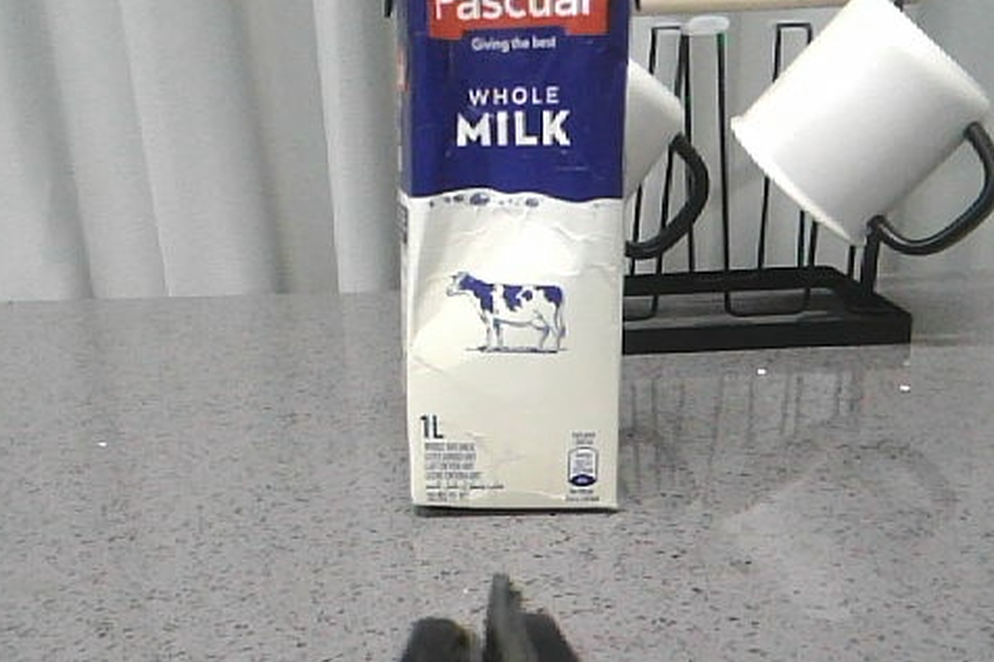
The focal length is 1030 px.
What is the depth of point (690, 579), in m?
0.33
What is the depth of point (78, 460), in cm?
43.8
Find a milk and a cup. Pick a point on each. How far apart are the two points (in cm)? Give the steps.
Milk: at (510, 80), depth ≈ 31.5 cm
Cup: at (873, 105), depth ≈ 47.9 cm
Gap across the image ≈ 17.9 cm
Depth gap = 47.9 − 31.5 = 16.4 cm
Straight-line distance = √(gap across the image² + depth gap²) = √(17.9² + 16.4²) = 24.3 cm
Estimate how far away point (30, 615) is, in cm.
31.9
